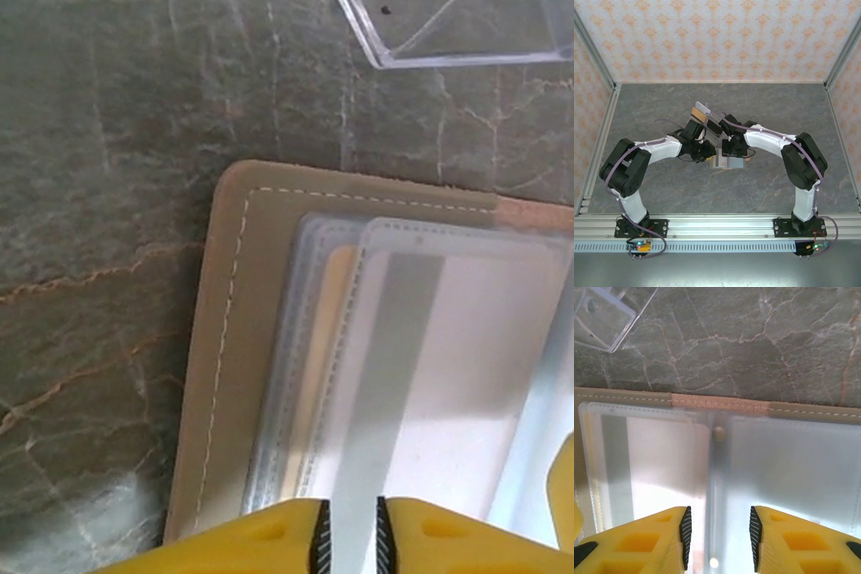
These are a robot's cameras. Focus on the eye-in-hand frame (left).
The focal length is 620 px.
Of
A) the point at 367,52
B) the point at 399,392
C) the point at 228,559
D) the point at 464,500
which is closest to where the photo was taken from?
the point at 228,559

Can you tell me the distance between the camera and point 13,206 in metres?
0.077

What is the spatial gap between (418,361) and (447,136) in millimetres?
41

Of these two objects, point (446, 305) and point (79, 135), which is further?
point (446, 305)

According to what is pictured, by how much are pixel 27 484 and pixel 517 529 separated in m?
0.122

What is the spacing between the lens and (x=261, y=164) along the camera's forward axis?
0.090 m

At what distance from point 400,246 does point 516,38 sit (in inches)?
1.76

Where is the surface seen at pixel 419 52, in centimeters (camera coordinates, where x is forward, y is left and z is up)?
(10.0, -2.2, 3.8)

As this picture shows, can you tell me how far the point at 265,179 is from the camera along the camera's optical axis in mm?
90

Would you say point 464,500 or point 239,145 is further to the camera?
point 464,500

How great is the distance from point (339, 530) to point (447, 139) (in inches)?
3.00

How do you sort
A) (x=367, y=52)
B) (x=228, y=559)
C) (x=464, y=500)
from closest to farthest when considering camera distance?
(x=228, y=559) < (x=367, y=52) < (x=464, y=500)

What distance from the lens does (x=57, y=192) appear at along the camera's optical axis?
7.9 cm

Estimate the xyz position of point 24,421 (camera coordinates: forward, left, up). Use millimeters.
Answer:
(87, 35, -18)

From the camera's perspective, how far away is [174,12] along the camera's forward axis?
79 mm

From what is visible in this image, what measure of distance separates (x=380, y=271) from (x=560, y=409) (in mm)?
81

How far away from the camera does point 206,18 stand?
8.1 cm

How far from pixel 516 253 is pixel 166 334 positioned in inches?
2.87

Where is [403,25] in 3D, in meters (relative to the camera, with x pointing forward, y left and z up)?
(0.096, -0.018, 0.041)

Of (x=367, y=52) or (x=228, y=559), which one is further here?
(x=367, y=52)

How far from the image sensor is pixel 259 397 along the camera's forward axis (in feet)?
0.333

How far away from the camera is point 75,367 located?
88 millimetres

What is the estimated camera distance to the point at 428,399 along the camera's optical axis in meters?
0.120
